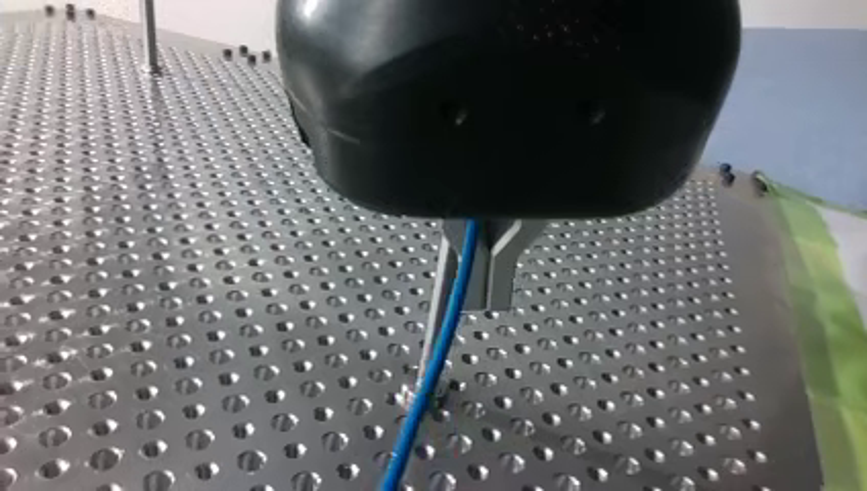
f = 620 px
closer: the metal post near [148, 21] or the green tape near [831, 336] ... green tape
